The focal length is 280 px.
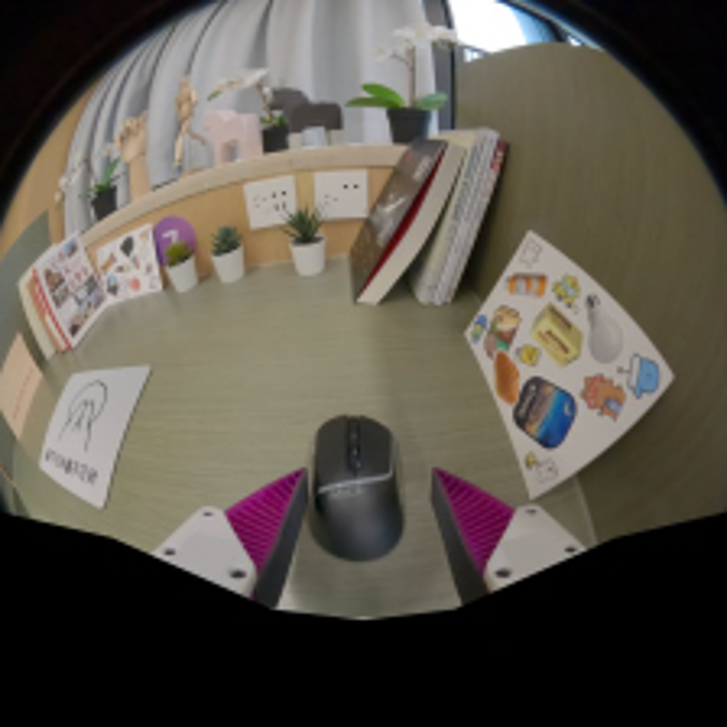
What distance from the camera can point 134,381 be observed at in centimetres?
27.4

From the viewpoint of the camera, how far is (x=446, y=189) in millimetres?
262

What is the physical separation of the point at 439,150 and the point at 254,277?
0.353 meters

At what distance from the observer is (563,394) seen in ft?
0.580

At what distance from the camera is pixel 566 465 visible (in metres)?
0.156

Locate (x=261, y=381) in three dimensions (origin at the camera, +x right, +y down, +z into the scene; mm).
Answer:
(-105, 19, 276)

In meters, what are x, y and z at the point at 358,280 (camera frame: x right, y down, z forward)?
(-0.008, -0.112, 0.380)

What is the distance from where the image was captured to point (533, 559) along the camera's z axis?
0.197 feet

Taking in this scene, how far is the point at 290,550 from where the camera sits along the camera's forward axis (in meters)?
0.100

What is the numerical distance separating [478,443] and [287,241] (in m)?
0.436

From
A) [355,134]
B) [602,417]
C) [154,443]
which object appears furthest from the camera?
[355,134]

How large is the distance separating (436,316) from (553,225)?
0.621 feet

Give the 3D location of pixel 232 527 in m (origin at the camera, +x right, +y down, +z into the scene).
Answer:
(-0.051, 0.063, 0.087)

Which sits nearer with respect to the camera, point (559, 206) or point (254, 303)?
point (559, 206)

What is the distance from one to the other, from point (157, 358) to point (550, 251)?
0.470 m

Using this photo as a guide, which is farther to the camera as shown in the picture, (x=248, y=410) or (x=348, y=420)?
(x=248, y=410)

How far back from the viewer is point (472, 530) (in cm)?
8.8

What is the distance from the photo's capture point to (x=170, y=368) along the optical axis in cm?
29.3

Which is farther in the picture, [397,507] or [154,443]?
[154,443]

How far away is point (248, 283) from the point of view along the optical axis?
16.95 inches

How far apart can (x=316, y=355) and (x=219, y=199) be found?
348mm

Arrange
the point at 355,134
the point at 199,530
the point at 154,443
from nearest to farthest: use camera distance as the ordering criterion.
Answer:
the point at 199,530 < the point at 154,443 < the point at 355,134

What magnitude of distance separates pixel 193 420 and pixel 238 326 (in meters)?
0.150
